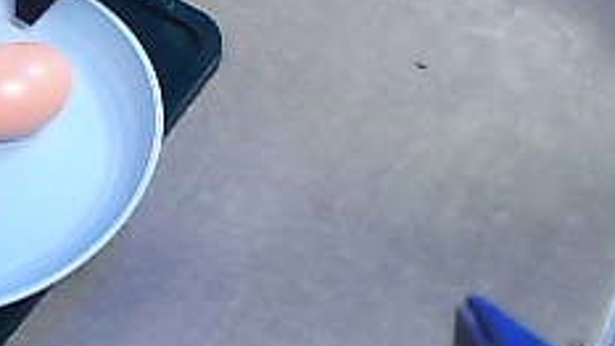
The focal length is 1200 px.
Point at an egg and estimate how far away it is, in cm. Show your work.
Pixel: (9, 88)
Edge pixels: (10, 43), (10, 138)
Span in the image = 138 - 43 = 95 px
True span ~ 4.7 cm
Distance from the camera = focal length * true span / span in the image = 1200 * 4.7 / 95 = 59.4 cm
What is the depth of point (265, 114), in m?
0.607
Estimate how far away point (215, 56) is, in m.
0.623
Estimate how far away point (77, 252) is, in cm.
52.4
